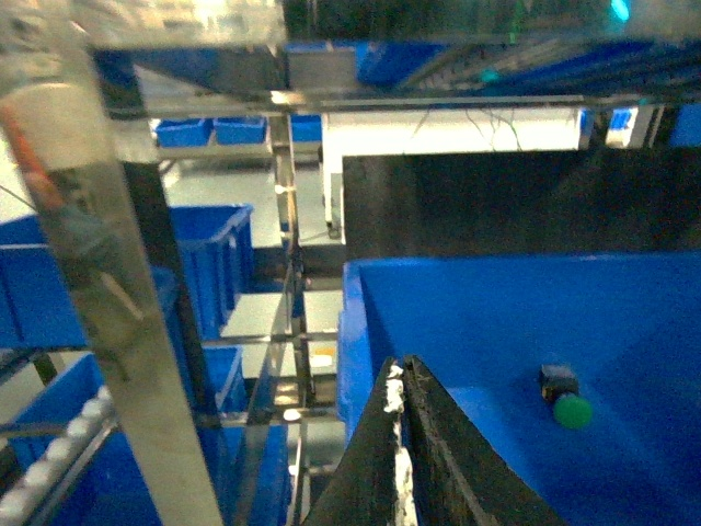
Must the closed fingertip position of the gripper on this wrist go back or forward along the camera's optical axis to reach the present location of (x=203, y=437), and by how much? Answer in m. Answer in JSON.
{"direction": "forward", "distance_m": 0.141}

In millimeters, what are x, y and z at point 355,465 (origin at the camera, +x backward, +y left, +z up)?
(-68, 1, -30)

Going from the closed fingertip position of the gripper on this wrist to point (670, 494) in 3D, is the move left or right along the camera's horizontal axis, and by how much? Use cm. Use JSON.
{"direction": "right", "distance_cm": 27.3}

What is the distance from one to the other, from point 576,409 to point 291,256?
66.0cm

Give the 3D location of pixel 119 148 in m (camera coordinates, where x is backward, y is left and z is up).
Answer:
(-0.161, 0.088, 0.045)

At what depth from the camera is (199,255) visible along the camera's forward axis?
0.652 metres

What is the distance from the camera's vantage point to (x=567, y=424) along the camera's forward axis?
45.7cm

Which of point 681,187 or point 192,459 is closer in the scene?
point 192,459

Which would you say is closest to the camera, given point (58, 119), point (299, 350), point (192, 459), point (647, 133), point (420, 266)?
point (58, 119)

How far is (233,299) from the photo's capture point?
770 millimetres

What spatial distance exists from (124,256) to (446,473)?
157mm

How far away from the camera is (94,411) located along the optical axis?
53.7 cm

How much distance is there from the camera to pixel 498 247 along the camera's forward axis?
0.486 meters

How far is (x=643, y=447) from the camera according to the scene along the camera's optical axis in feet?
1.453

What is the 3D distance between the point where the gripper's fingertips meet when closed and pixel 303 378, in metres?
1.078

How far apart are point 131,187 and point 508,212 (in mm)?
393

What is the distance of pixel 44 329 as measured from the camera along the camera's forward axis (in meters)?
0.674

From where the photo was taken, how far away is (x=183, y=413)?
22.1cm

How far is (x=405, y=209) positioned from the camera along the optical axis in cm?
46.9

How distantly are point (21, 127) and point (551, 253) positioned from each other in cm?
47.4

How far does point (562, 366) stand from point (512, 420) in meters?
0.098

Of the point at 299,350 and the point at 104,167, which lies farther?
the point at 299,350

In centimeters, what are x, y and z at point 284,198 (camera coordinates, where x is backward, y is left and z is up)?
(-91.1, 15.7, 14.8)

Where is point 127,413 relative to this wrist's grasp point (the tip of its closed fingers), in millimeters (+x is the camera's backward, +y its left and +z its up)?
(-116, 123, -48)

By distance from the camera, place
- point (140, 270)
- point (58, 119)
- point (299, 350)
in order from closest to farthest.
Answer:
point (58, 119), point (140, 270), point (299, 350)

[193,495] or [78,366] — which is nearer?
[193,495]

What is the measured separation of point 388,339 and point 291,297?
453 millimetres
